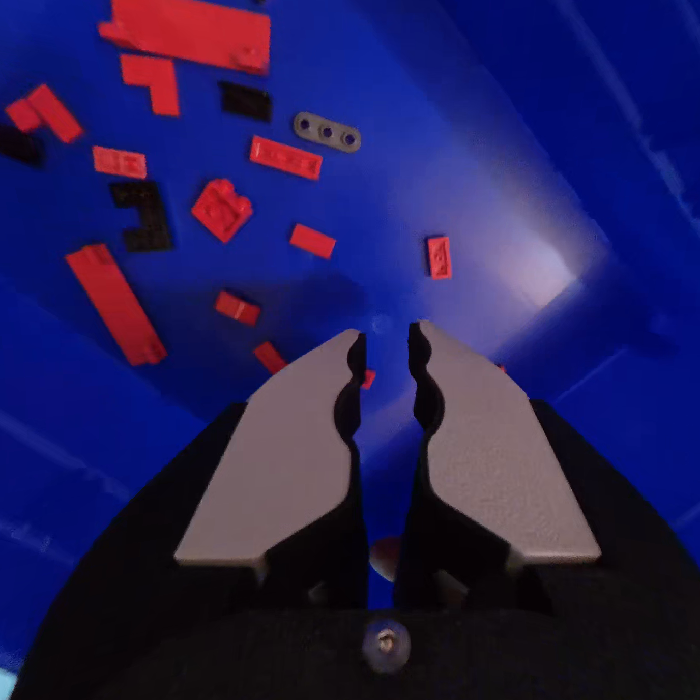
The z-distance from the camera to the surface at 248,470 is 79 millimeters.
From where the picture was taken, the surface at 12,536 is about 125 millimeters away.
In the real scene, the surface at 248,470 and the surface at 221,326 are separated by 111 millimeters, point to point.
